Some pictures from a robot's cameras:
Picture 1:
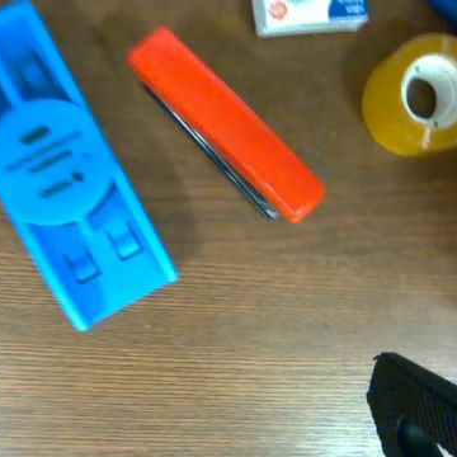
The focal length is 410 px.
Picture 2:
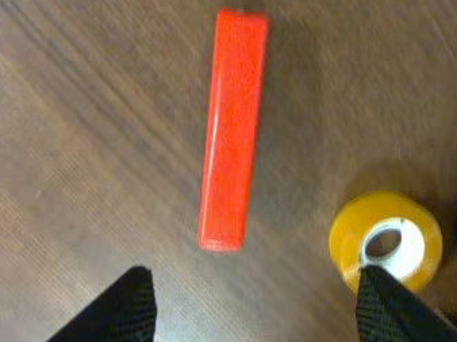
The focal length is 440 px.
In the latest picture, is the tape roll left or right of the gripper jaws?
right

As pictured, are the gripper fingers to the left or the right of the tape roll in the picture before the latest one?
left

